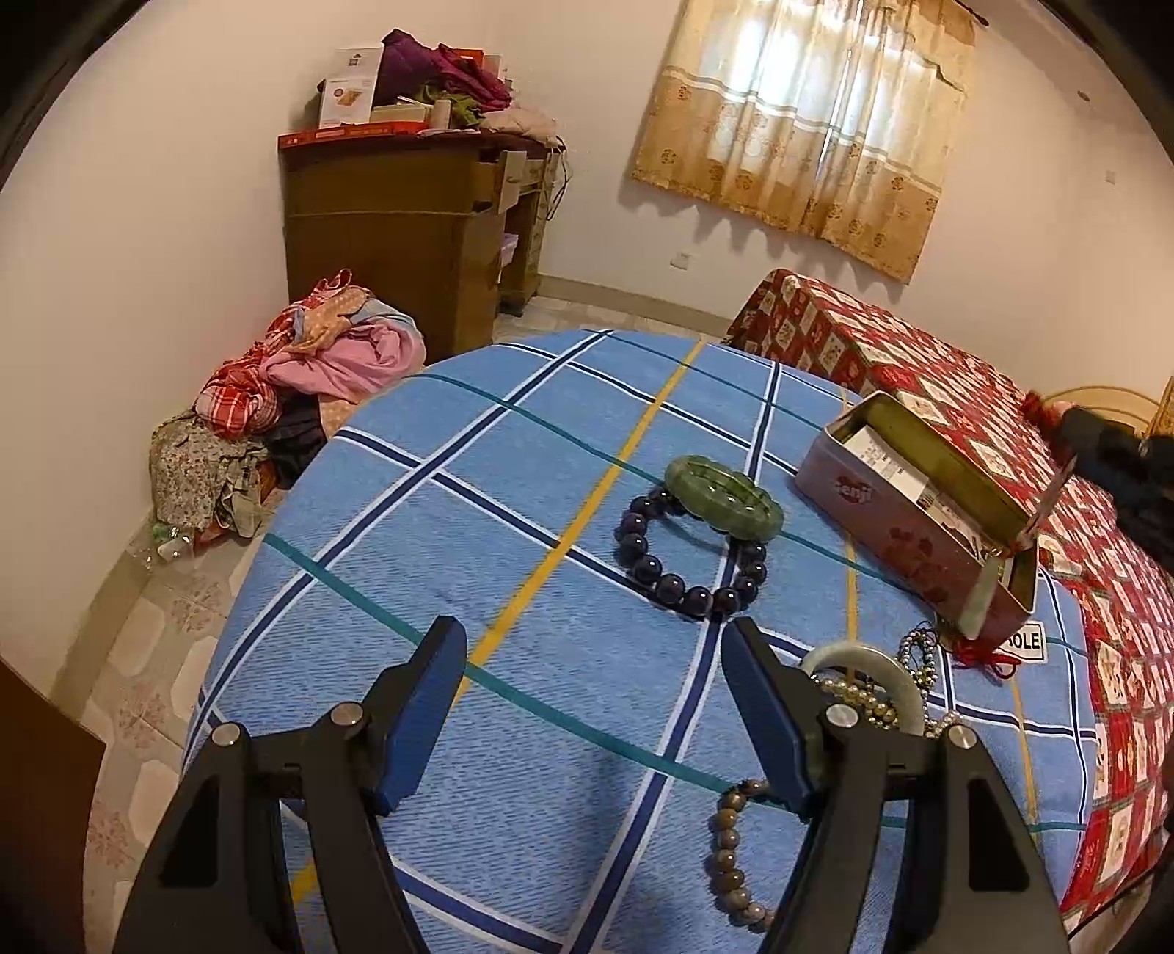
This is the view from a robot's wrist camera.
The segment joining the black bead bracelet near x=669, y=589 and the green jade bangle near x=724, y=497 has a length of 6 cm.
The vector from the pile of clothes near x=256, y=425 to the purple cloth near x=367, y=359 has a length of 31 cm.
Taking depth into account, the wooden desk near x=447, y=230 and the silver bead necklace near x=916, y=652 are 115 cm apart.
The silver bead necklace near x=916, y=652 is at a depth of 20 cm.
